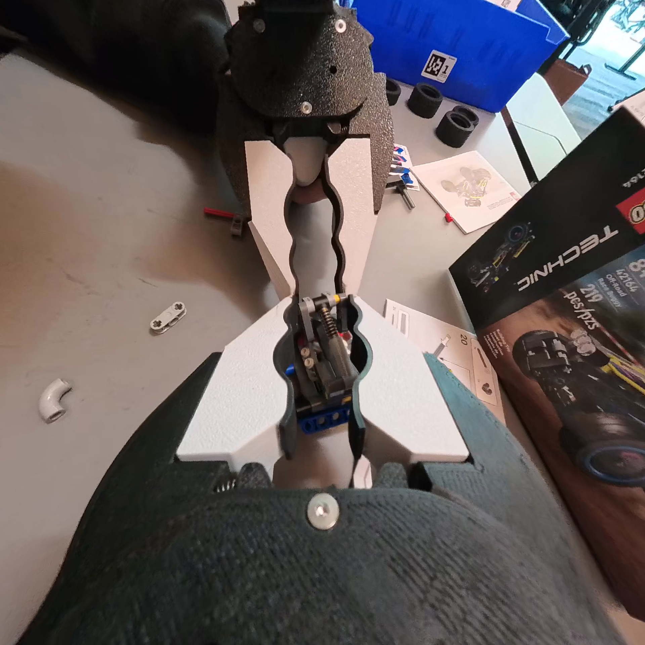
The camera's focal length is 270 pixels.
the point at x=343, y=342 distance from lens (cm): 14.8
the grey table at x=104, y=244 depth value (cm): 18.7
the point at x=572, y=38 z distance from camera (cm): 228.4
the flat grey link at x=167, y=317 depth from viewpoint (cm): 17.0
